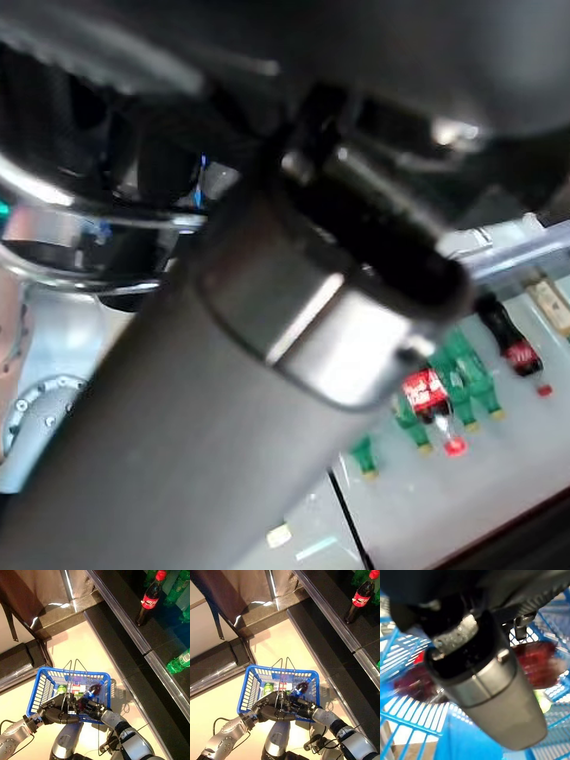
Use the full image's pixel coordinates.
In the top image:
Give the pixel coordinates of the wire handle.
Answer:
[28, 227]

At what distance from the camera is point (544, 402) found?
2.077 feet

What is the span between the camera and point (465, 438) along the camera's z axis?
2.004 feet

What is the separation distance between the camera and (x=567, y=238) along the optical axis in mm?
530

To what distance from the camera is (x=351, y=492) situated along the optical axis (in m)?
0.588

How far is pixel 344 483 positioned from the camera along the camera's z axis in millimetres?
595

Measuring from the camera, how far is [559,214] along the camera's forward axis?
916 millimetres

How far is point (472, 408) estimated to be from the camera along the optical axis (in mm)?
624

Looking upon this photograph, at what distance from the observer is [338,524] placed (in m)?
0.567
